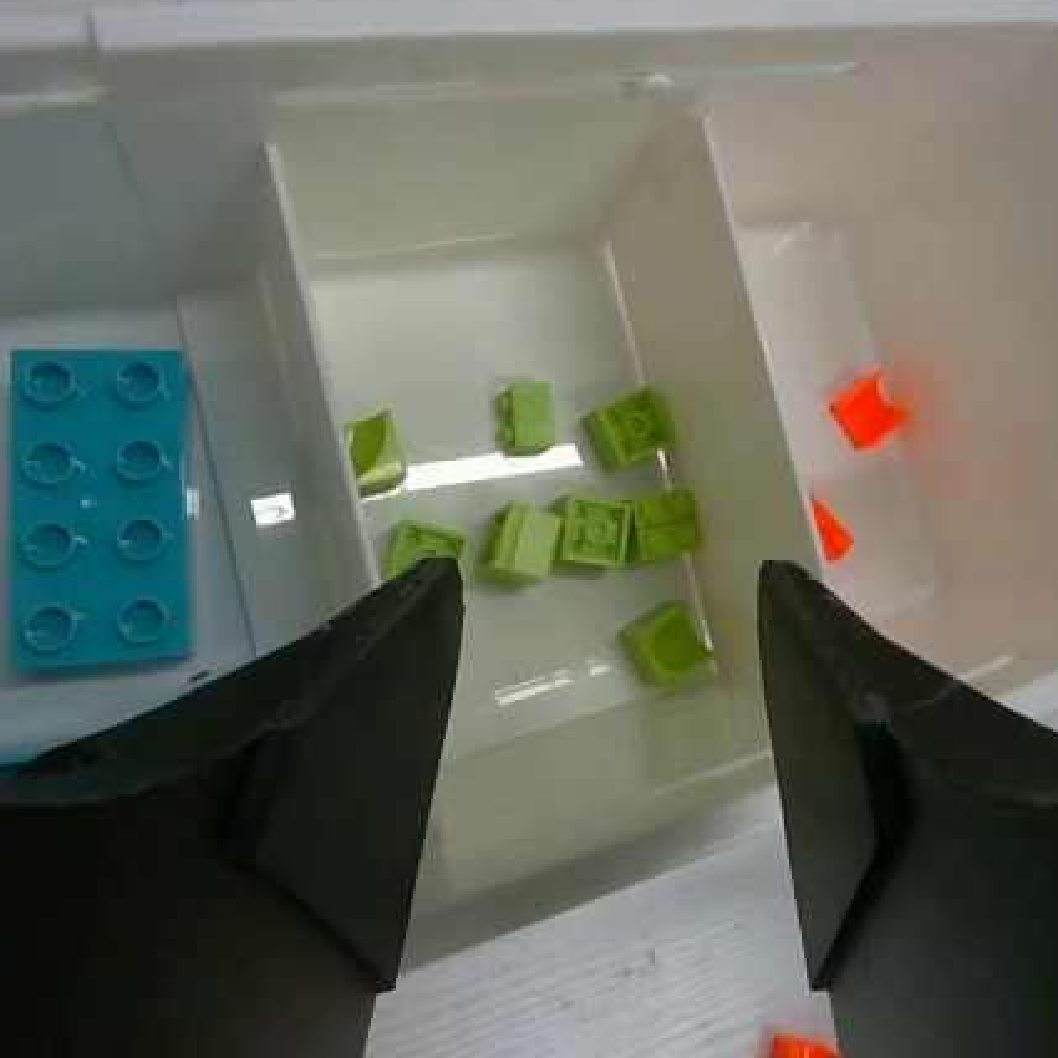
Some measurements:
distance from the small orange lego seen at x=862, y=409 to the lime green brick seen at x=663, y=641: 9.1 centimetres
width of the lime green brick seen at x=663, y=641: 1.8 centimetres
